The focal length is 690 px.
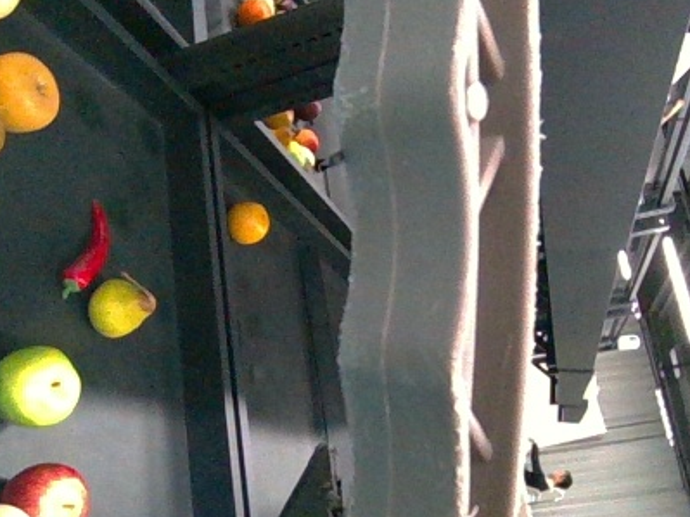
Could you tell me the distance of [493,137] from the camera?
0.220ft

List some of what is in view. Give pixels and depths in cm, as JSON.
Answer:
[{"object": "handle", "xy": [426, 246], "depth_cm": 6.1}, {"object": "red chili", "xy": [95, 246], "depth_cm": 81.8}]

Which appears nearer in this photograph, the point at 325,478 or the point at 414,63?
the point at 414,63

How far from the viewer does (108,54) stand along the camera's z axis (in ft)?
3.100

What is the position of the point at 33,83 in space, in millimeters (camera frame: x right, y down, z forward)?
(-320, -179, 707)

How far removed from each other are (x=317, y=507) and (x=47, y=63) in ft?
2.912

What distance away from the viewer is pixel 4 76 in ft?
2.277

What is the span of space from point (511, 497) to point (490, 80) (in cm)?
3.9

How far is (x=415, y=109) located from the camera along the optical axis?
61 mm

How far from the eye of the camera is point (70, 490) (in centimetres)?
61.1

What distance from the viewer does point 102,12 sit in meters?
0.900

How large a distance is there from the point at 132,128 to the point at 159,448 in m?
0.466

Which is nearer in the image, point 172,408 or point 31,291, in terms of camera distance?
point 31,291

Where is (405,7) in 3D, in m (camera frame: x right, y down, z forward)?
(0.005, -0.022, 0.063)

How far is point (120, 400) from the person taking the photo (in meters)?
0.813

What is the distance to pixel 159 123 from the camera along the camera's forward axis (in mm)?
1107

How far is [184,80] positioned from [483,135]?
1.109m
